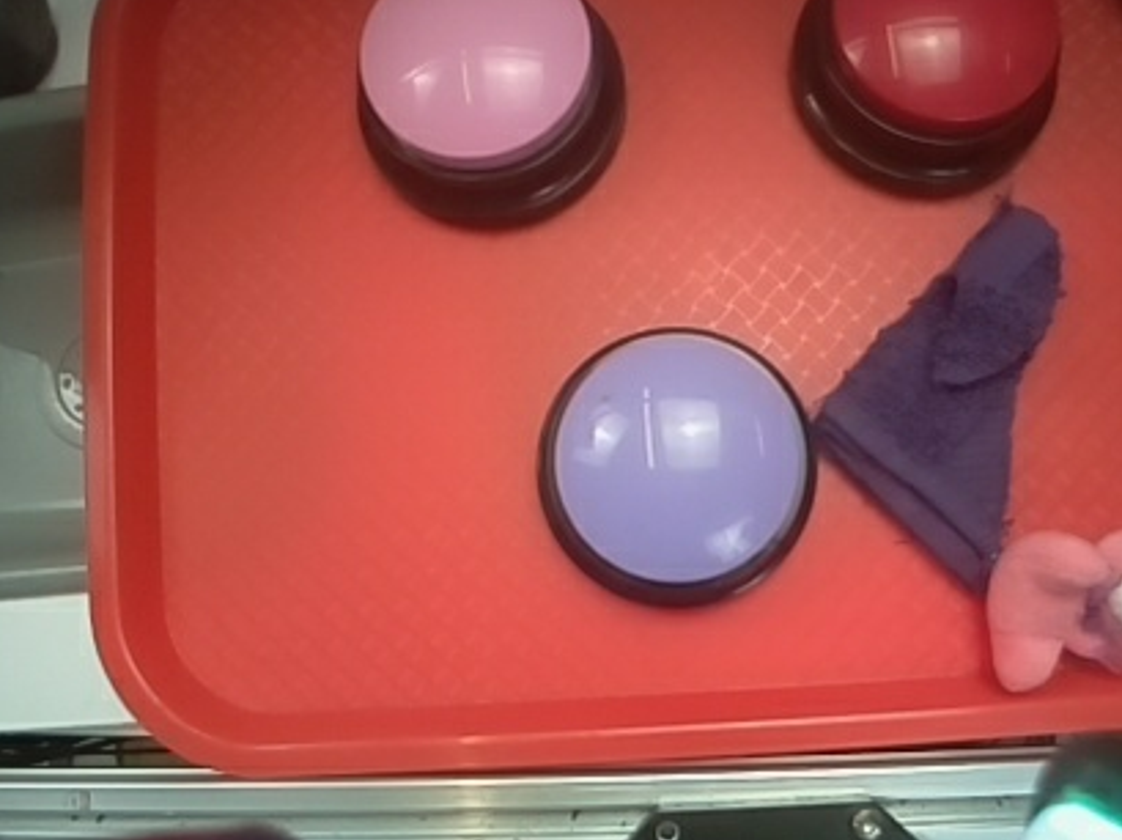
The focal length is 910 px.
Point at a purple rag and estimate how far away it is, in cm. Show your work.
Location: (917, 421)
Edge pixels: (853, 366), (1017, 403)
Size in pixels = √((1017 − 853)² + (403 − 366)²) = 168 px
Physical size ≈ 5.2 cm
Depth = focal length × physical size ÷ size in pixels = 910 × 5.2 ÷ 168 = 28.2 cm
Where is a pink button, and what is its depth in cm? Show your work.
Location: (478, 37)
Edge pixels: (360, 57), (591, 57)
Size in pixels = 591 − 360 = 231 px
Physical size ≈ 7.1 cm
Depth = focal length × physical size ÷ size in pixels = 910 × 7.1 ÷ 231 = 28.0 cm
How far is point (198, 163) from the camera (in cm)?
30.0
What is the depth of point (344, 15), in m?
0.30
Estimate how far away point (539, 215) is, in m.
0.30
